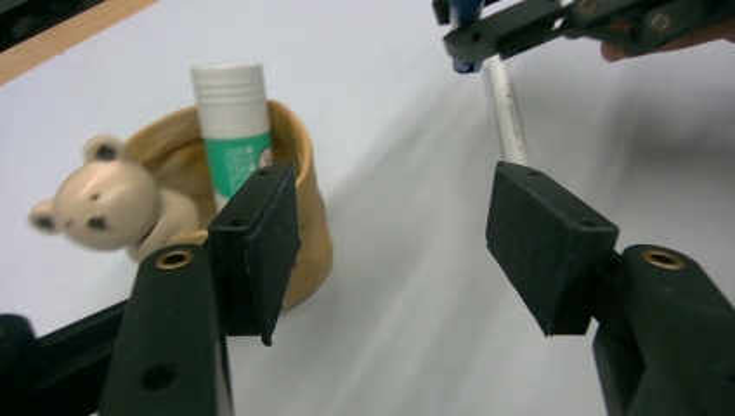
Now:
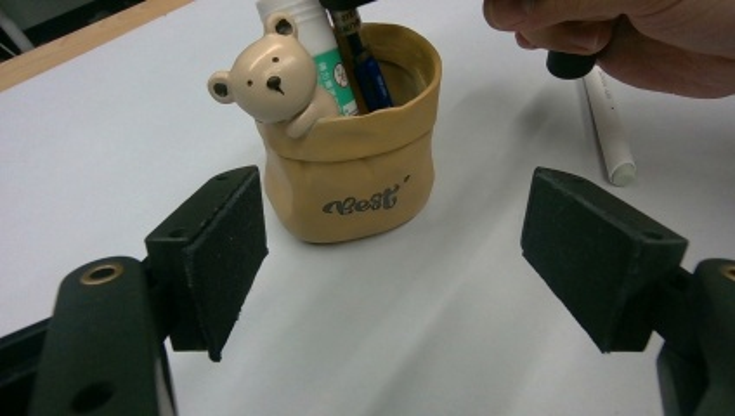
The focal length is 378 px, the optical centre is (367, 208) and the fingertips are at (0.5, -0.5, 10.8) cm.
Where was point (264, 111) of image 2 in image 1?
[98, 245]
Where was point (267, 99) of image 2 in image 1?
[96, 236]
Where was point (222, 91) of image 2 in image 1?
[47, 224]
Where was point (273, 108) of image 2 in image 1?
[106, 242]
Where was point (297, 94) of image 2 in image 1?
[130, 225]
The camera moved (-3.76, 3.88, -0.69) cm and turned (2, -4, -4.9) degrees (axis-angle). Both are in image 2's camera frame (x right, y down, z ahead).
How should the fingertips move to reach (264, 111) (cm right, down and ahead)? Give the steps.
Match in image 1: (98, 245)
Lens distortion: small
Without the rotation = (98, 245) rotated by (-2, 4, 4.9) degrees = (133, 235)
Parallax in x = 133 - 264 = -131 px
Pixels from centre = 133 - 367 = -234 px
Depth = (focal length × move right - pixels from centre × move ahead) / parallax = (378 × (-3.76) - (-234) × (-0.69)) / (-131) = (-1421.28 - 161.46) / (-131) = -1582.74 / (-131) = 12.1 cm
Right of the camera = (x - centre x) × depth / focal length = (264 - 367) × 12.1 / 378 = -3.3 cm
Down from the camera = (y - centre y) × depth / focal length = (111 - 208) × 12.1 / 378 = -3.1 cm
Offset = (right, down, depth) - fingertips = (-3.3, -3.1, 12.1) - (0.5, -0.5, 10.8) = (-3.8, -2.6, 1.3) cm
Between the fingers? no
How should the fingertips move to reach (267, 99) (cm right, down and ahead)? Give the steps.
Match in image 1: (96, 236)
Lens distortion: small
Without the rotation = (96, 236) rotated by (-2, 4, 4.9) degrees = (132, 227)
Parallax in x = 132 - 267 = -135 px
Pixels from centre = 132 - 367 = -235 px
Depth = (focal length × move right - pixels from centre × move ahead) / parallax = (378 × (-3.76) - (-235) × (-0.69)) / (-135) = (-1421.28 - 162.15) / (-135) = -1583.43 / (-135) = 11.7 cm
Right of the camera = (x - centre x) × depth / focal length = (267 - 367) × 11.7 / 378 = -3.1 cm
Down from the camera = (y - centre y) × depth / focal length = (99 - 208) × 11.7 / 378 = -3.4 cm
Offset = (right, down, depth) - fingertips = (-3.1, -3.4, 11.7) - (0.5, -0.5, 10.8) = (-3.6, -2.9, 0.9) cm
Between the fingers? no
